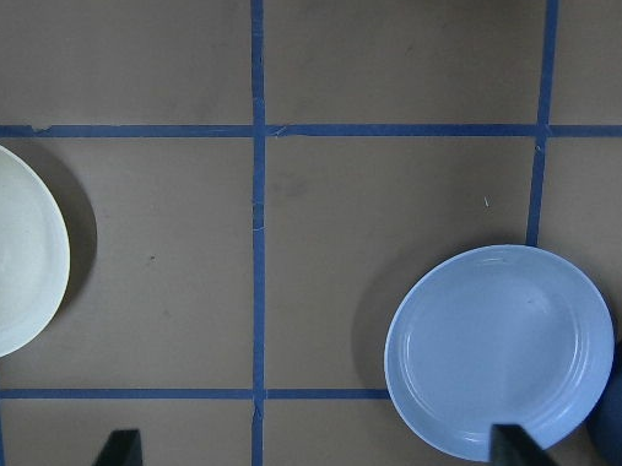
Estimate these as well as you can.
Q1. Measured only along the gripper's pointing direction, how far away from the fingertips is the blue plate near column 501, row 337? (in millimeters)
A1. About 346 millimeters.

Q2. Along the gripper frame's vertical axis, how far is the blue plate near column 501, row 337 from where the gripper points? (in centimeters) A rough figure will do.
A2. The up/down move of the end effector in its own frame that lines it up with the blue plate near column 501, row 337 is 7 centimeters down.

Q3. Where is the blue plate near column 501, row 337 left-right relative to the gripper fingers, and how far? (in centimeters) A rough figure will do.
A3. Roughly 19 centimeters right for the blue plate near column 501, row 337.

